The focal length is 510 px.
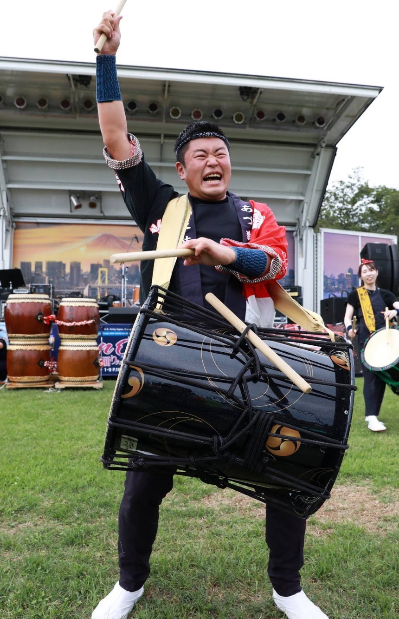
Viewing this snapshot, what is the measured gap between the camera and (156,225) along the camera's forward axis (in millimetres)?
1763

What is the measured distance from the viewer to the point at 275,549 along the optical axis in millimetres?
1736

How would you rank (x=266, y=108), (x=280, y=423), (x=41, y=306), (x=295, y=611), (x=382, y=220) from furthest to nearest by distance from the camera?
(x=382, y=220)
(x=266, y=108)
(x=41, y=306)
(x=295, y=611)
(x=280, y=423)

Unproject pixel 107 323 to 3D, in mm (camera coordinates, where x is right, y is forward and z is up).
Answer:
(-1346, 7468, -206)

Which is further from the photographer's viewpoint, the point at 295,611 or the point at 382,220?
the point at 382,220

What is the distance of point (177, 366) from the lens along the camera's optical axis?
1354mm

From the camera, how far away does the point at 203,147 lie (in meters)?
1.72

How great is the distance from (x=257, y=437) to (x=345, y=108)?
300 inches

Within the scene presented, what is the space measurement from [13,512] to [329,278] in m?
7.38

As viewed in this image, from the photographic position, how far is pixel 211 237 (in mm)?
1743

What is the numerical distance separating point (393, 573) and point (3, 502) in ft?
6.26

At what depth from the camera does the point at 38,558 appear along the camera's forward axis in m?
2.07

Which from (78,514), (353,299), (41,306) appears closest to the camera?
(78,514)

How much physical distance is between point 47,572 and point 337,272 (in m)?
7.93

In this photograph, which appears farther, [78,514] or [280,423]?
[78,514]

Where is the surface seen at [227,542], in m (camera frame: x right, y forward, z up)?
(0.12, 2.25, -1.03)

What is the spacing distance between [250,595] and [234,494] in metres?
1.05

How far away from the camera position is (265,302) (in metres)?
1.79

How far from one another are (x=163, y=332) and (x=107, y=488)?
70.3 inches

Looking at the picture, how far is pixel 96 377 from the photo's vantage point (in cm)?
665

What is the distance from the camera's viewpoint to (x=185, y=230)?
169 cm

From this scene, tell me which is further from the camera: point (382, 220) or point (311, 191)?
point (382, 220)

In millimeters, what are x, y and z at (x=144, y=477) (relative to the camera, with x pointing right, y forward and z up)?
(-185, 1704, -562)
